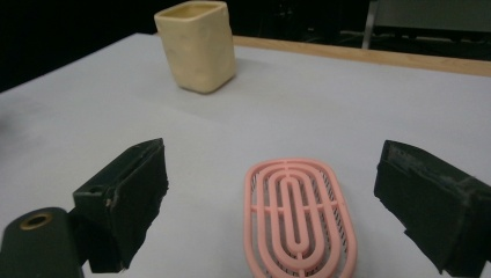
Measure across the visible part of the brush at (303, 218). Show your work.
Physical size: about 7.1 cm
Opposite edges: (244, 218), (349, 218)
Apparent size = 349 - 244 = 105 px
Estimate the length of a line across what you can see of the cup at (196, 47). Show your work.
Physical size: about 9.9 cm
Opposite edges: (167, 57), (232, 36)
Apparent size = sqrt((232 - 167)^2 + (57 - 36)^2) = 68 px
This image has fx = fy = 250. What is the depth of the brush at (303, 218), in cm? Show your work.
Depth = focal length * physical size / apparent size = 250 * 7.1 / 105 = 16.9 cm
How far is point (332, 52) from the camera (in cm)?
47.6
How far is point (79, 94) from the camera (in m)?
0.434
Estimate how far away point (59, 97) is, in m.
0.433
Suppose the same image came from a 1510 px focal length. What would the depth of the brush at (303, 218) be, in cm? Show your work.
Depth = focal length * physical size / apparent size = 1510 * 7.1 / 105 = 102.1 cm
